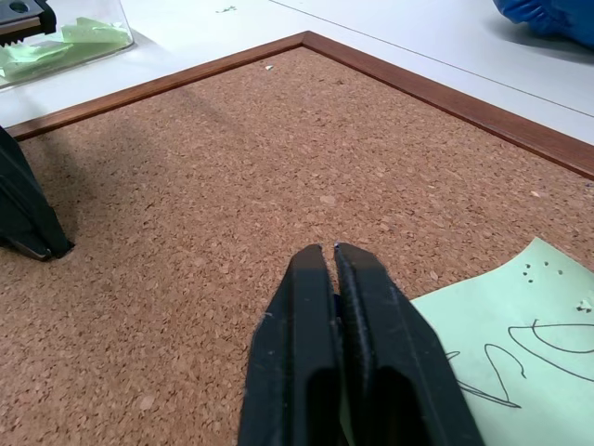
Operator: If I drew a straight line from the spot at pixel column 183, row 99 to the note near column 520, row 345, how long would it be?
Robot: 0.203 meters
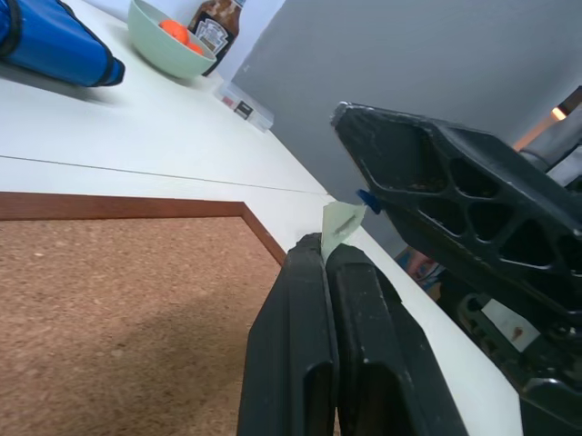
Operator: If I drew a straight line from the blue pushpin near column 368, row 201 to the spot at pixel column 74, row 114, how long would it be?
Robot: 0.296 meters
